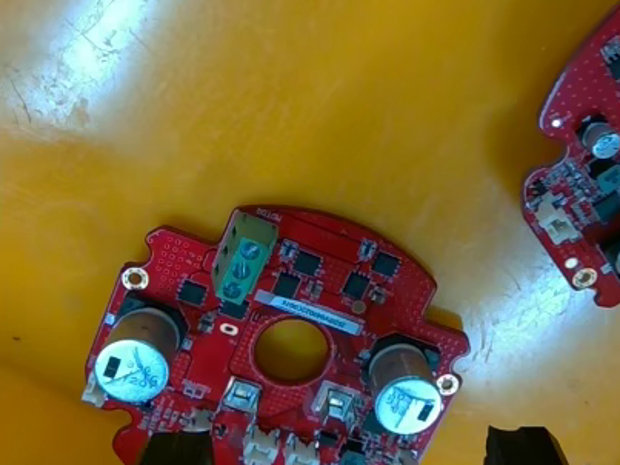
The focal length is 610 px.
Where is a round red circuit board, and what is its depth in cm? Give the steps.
Location: (331, 276)
Opposite edges: (114, 289), (432, 436)
Apparent span = √((432 - 114)² + (436 - 289)²) = 350 px
True span ≈ 9.3 cm
Distance = focal length · true span / apparent span = 610 · 9.3 / 350 = 16.2 cm
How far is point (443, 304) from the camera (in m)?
0.16
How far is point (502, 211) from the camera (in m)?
0.15
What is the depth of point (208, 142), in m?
0.14
